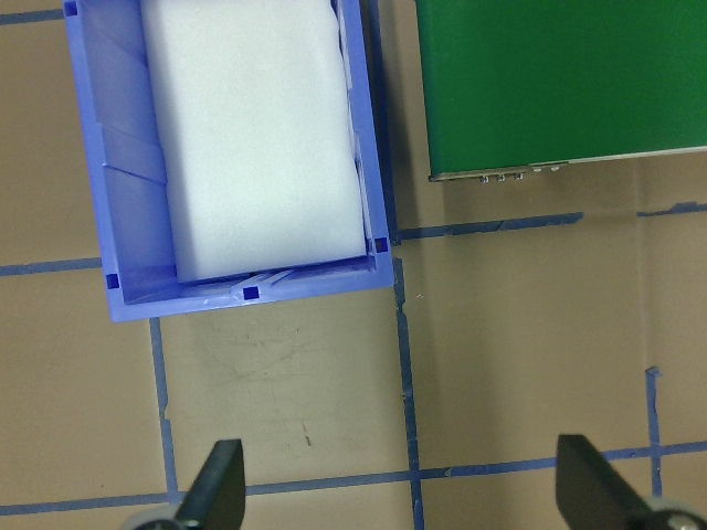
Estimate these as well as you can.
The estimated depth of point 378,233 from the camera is 35.8 cm.
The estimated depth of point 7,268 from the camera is 49.8 cm.
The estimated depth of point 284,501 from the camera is 50.7 cm.
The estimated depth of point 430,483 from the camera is 50.5 cm.
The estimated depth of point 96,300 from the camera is 49.9 cm.
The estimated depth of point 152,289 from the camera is 40.8 cm.
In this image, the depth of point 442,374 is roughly 49.9 cm.
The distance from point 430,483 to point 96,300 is 37.3 cm.
